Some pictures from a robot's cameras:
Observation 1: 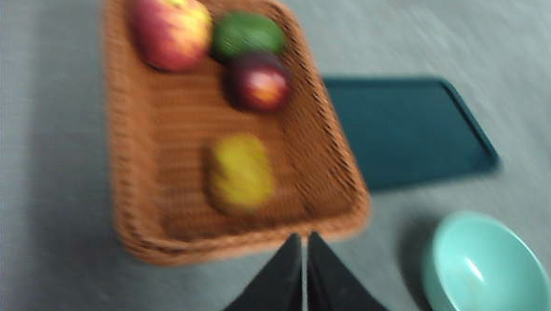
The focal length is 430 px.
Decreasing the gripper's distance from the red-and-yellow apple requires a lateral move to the left.
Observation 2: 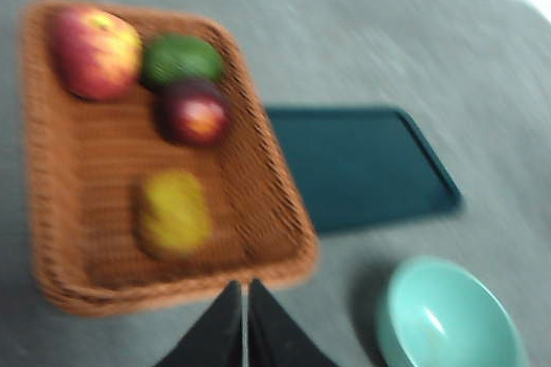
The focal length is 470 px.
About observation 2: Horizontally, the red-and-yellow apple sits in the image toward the left.
